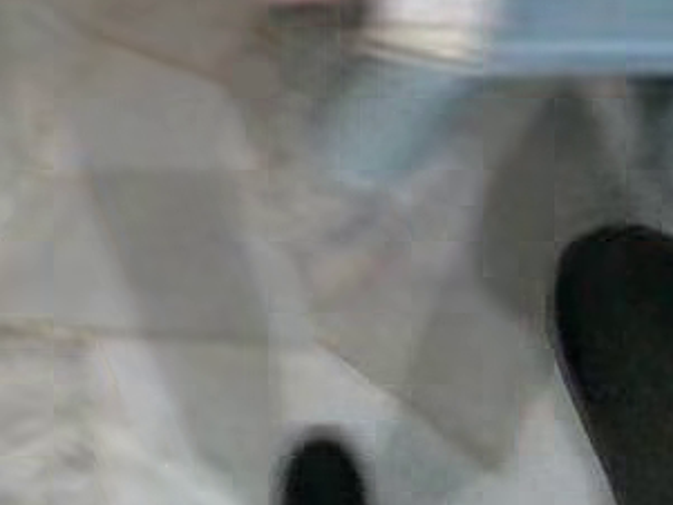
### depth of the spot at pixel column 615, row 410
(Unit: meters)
0.095

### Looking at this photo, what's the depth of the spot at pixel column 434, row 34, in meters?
0.396

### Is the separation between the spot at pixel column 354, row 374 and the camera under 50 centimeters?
no

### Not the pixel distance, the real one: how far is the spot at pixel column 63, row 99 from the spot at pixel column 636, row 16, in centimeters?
44.3

